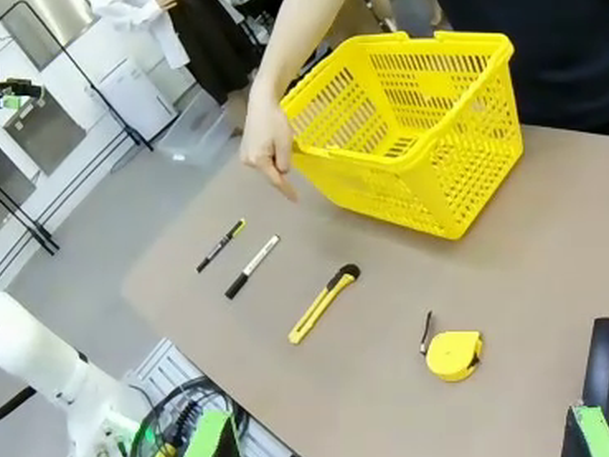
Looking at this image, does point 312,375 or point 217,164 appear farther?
point 217,164

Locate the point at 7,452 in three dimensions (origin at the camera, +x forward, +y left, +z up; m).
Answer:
(2.910, 1.701, -1.225)

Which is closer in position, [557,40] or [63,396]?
[557,40]

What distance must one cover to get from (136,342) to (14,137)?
2.419 m

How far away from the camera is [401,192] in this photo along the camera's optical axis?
0.746 m

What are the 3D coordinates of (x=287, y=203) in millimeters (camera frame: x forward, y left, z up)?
(1100, 31, 45)

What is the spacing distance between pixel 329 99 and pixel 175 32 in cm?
160.6

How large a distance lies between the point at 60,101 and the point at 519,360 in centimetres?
457.8

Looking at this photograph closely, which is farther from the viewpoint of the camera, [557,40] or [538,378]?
[557,40]

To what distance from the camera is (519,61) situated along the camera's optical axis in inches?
38.21

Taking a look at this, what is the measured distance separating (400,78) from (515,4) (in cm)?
22.8

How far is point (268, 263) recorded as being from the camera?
100.8cm

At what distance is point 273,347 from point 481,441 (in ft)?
1.196

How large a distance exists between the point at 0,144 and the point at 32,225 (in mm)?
685

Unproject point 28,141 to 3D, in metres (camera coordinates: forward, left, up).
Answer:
(4.410, 2.218, 0.686)

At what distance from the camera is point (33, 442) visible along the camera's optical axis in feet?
9.199

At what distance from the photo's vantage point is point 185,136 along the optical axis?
4.207 m

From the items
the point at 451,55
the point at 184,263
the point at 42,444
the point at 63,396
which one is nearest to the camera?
the point at 451,55

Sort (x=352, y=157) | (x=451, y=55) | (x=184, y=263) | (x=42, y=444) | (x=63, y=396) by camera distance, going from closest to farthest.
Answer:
(x=352, y=157)
(x=451, y=55)
(x=63, y=396)
(x=184, y=263)
(x=42, y=444)

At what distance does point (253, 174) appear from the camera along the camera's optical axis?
1.253m

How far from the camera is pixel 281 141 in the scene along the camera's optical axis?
32.00 inches

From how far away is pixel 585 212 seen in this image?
27.64 inches

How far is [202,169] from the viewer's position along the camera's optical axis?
3.762 m
